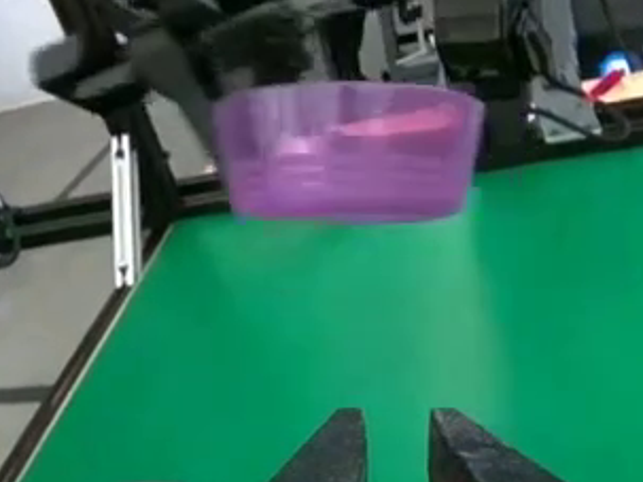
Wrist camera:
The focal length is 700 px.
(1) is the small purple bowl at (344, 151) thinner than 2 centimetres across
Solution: No
